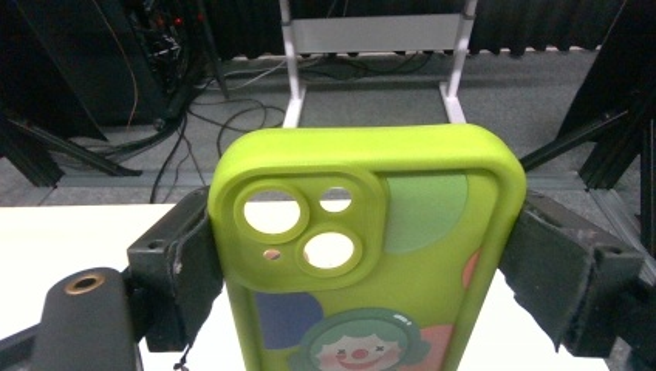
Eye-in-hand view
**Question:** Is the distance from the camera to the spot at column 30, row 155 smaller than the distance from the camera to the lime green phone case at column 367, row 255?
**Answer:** no

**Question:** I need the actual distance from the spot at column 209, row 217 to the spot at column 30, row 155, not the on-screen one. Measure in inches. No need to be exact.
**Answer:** 63 in

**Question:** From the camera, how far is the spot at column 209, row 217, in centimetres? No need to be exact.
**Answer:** 8 cm

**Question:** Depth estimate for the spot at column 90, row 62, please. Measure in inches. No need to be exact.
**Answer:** 49 in

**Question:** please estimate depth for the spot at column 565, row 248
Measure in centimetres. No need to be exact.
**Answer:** 7 cm

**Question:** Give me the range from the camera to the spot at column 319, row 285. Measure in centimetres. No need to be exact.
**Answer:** 8 cm

